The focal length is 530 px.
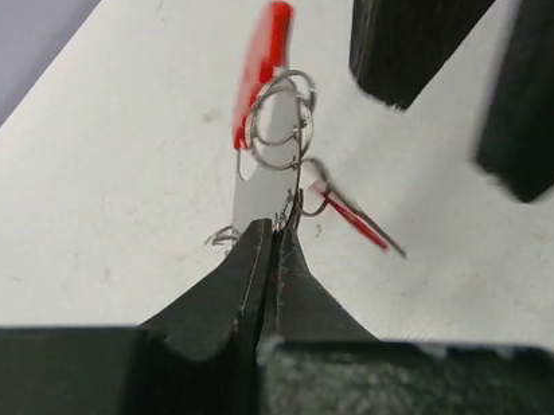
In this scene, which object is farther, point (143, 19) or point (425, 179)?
point (143, 19)

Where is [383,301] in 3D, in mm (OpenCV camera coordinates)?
(87, 76, 433)

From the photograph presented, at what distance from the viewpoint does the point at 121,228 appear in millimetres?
568

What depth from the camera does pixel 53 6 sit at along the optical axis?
64.7cm

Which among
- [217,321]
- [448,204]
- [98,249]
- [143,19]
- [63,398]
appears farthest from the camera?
[143,19]

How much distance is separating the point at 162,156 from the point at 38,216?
0.594ft

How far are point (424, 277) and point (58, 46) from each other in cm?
55.0

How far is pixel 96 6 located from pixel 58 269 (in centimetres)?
33.9

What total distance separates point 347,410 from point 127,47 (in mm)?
659

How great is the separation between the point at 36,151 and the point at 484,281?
535 mm

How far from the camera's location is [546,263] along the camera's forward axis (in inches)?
15.22

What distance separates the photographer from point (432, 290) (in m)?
0.418

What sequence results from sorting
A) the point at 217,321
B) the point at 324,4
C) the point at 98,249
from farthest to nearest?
the point at 98,249, the point at 324,4, the point at 217,321

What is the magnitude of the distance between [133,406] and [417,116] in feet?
1.468

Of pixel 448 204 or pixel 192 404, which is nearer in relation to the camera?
pixel 192 404

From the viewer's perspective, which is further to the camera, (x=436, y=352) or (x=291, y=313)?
(x=291, y=313)

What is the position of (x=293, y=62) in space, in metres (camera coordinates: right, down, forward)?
(0.017, -0.146, 0.523)

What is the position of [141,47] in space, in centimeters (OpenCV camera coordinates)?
(-16.0, -19.0, 62.0)

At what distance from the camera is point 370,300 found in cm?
43.8

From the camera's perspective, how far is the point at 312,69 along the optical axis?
0.511m

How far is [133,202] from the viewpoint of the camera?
22.44 inches

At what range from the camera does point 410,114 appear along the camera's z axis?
457 mm

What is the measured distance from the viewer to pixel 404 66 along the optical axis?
13.5cm
